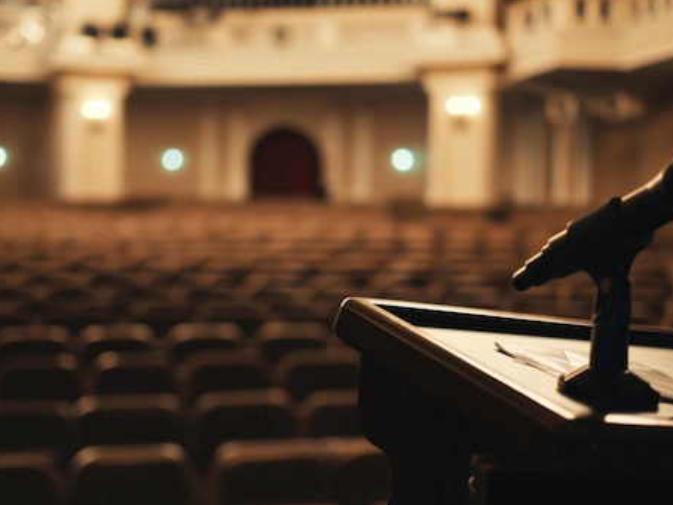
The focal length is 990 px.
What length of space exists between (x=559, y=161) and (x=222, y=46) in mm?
6770

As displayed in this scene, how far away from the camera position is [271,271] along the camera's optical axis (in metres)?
9.42

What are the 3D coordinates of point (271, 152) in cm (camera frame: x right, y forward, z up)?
(-144, 2182, 221)

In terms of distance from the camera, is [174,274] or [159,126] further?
[159,126]

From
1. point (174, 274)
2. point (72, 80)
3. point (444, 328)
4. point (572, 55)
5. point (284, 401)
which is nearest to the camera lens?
point (444, 328)

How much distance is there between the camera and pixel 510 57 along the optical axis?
16847 millimetres

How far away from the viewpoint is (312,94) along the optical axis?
69.2ft

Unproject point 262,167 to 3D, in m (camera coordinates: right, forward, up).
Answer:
(-1.64, 21.91, 1.89)

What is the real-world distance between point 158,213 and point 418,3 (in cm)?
726

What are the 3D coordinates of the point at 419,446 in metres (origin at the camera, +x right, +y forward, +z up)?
(0.11, 1.32, -0.26)

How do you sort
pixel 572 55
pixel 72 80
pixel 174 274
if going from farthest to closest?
pixel 72 80 → pixel 572 55 → pixel 174 274

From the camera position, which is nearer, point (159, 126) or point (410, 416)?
point (410, 416)

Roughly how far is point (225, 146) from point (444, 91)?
606 centimetres

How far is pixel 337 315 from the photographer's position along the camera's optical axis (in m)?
1.41

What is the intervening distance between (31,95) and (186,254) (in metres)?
12.0

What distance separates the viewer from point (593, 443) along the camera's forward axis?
810 mm

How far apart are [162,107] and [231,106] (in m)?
1.51

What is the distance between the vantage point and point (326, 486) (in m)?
3.35

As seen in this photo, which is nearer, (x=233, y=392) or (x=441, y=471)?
(x=441, y=471)

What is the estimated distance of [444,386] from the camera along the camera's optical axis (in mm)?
1032

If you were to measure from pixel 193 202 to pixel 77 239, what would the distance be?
7.24m

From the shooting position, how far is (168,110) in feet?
70.4

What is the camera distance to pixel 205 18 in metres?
20.3
